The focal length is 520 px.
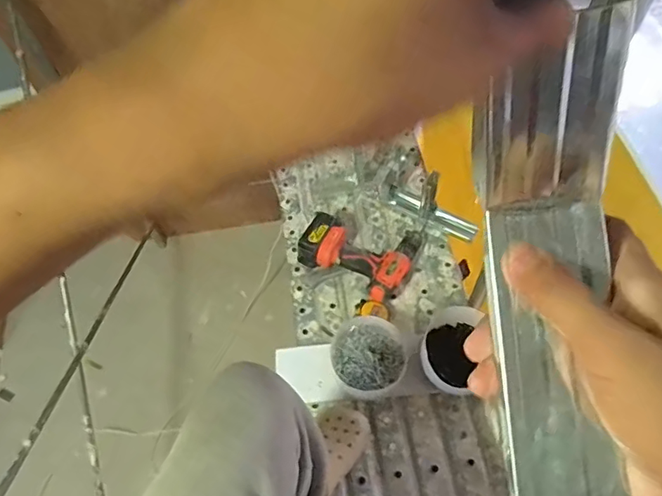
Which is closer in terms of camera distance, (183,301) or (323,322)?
(323,322)

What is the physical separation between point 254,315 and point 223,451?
77.98 inches

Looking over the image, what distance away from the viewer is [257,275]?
7.756 feet

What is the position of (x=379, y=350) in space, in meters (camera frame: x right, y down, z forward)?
(0.095, 0.199, 1.007)

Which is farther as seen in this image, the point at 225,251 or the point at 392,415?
the point at 225,251

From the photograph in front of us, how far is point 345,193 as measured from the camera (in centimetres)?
127.8

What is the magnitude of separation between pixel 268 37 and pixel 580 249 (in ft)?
0.575

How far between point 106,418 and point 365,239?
1.631 metres

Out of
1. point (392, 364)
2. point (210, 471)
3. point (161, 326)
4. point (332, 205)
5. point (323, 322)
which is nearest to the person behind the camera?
point (210, 471)

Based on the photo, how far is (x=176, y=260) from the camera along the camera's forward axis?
2.342 m

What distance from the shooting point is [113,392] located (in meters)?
2.232

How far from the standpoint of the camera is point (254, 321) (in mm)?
2462

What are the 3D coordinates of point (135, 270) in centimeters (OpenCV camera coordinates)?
(-86.6, 10.1, 229.2)

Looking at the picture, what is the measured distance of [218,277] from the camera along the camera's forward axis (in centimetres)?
235.3

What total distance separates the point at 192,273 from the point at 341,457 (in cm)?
158.7

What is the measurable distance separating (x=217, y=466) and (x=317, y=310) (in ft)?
2.182

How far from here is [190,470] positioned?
47.6 centimetres

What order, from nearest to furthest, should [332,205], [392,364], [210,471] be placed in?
[210,471], [392,364], [332,205]

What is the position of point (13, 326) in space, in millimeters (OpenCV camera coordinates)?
(-1478, 364, 2408)

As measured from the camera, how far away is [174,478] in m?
0.478

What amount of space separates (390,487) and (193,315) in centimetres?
156.6

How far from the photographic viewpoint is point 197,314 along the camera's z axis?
7.650 feet
